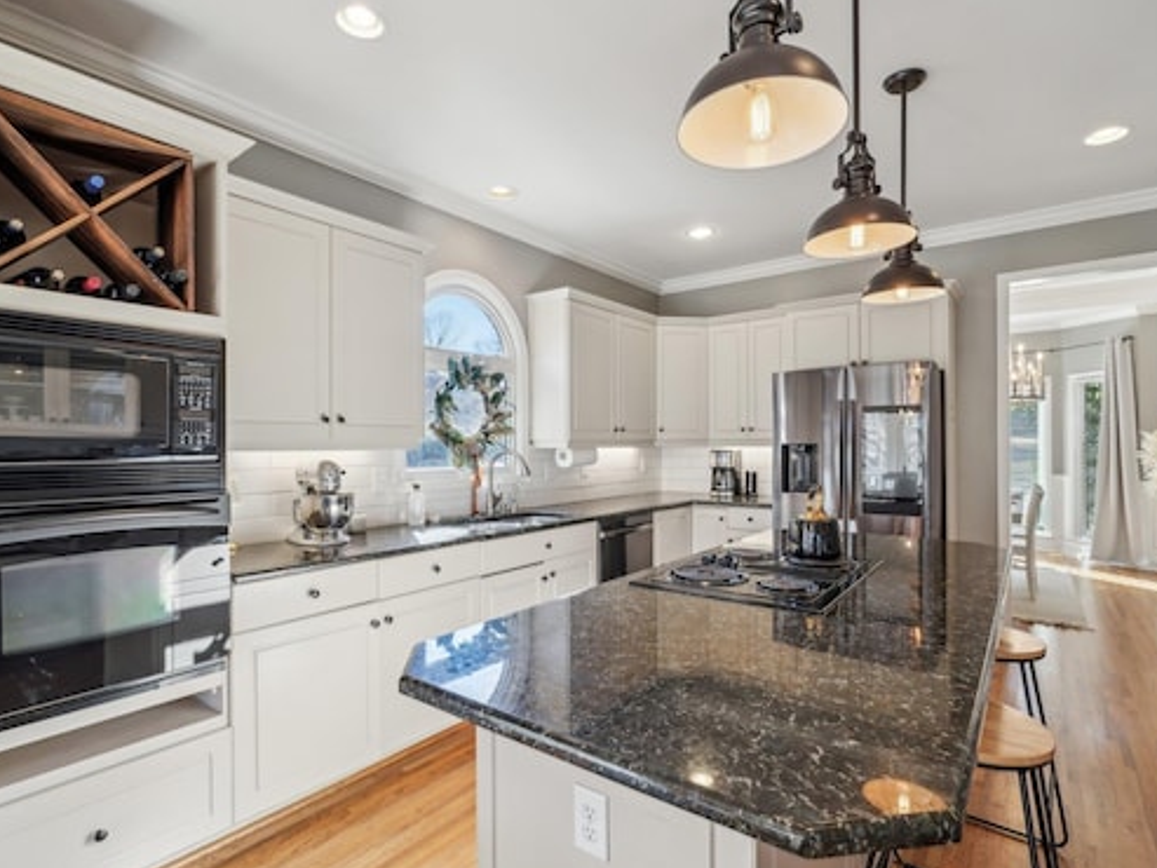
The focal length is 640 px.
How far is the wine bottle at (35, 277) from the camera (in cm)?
177.1
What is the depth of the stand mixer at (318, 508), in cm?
269.3
